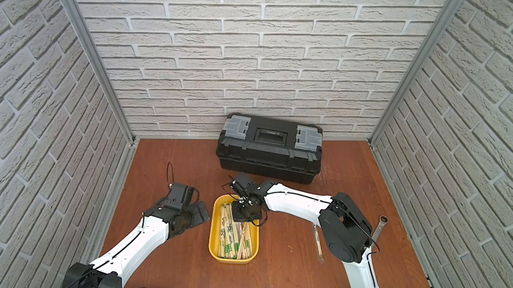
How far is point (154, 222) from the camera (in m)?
0.58
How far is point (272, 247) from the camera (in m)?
0.90
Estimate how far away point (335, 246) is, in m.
0.55
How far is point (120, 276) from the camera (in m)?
0.44
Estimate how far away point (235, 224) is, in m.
0.93
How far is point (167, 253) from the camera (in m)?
0.88
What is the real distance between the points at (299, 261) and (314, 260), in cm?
4.9
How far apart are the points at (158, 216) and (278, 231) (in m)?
0.49
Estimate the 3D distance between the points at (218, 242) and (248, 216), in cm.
16.4
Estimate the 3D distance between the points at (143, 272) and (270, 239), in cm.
44.5
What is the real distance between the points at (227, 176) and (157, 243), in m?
0.55
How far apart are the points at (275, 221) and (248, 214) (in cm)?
18.9
